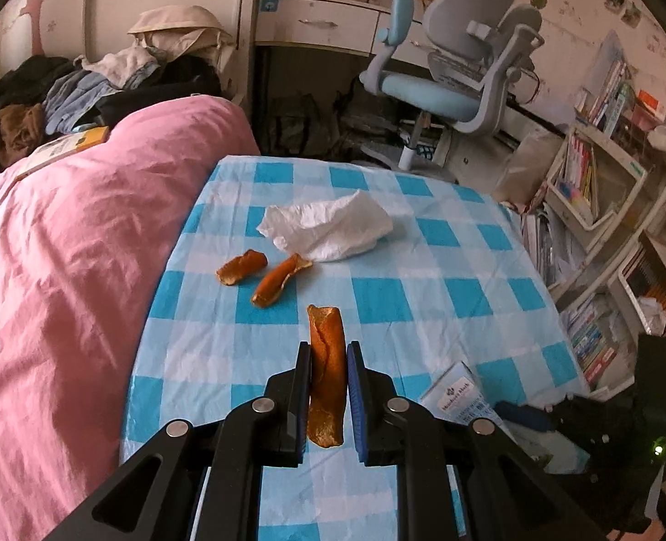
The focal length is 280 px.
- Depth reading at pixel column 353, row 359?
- Depth: 10.5 centimeters.
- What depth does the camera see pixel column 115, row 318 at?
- 18.9 centimeters.
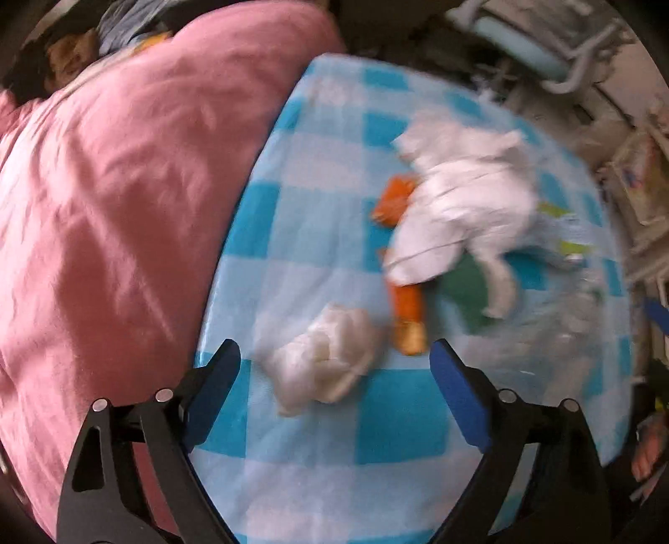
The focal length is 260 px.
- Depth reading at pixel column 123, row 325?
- Depth: 9.7 centimeters.
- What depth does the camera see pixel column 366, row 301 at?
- 14.5 centimeters.
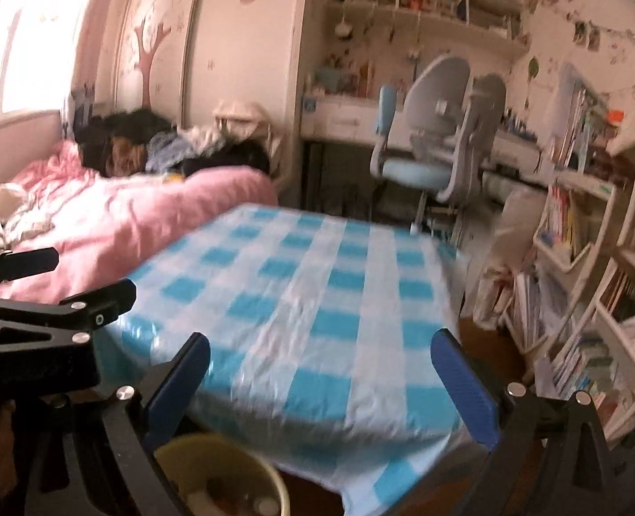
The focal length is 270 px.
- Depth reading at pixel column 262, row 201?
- Depth: 81.4 centimeters.
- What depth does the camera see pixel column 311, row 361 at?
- 27.8 centimeters.
